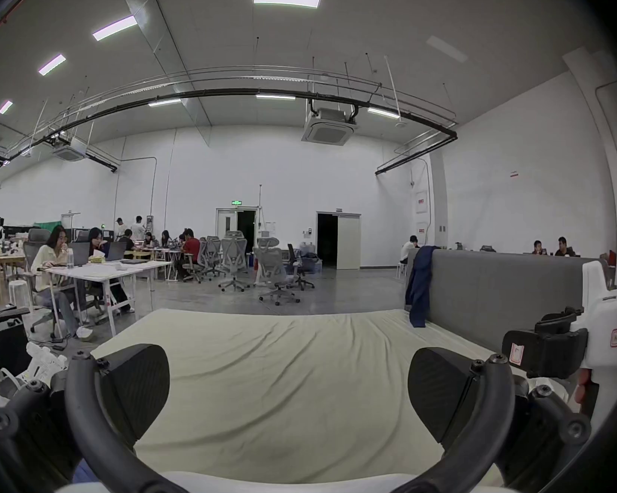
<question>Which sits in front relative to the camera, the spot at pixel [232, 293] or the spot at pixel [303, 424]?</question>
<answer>the spot at pixel [303, 424]</answer>
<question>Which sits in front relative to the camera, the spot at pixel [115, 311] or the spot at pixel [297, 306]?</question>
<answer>the spot at pixel [115, 311]</answer>
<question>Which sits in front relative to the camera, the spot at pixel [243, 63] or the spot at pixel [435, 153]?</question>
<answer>the spot at pixel [243, 63]</answer>
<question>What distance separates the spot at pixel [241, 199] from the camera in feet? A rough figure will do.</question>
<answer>23 feet</answer>
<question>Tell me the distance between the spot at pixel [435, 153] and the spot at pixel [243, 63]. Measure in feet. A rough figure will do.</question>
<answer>24 feet</answer>
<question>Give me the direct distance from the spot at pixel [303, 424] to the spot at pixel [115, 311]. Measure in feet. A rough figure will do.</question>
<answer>9 feet</answer>
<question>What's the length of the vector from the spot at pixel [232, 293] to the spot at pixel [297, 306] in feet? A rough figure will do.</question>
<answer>5 feet</answer>
